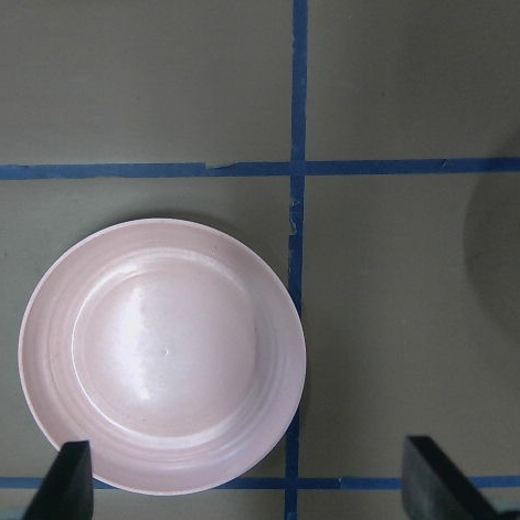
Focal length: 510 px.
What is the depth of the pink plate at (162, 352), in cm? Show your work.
Physical span ≈ 20.2 cm
Edges: (48, 270), (276, 440)
Span in the image = √((276 - 48)² + (440 - 270)²) = 284 px
Distance = focal length × physical span / span in the image = 510 × 20.2 / 284 = 36.3 cm
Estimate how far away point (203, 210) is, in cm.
36.7
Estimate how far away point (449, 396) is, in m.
0.39
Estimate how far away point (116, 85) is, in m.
0.35
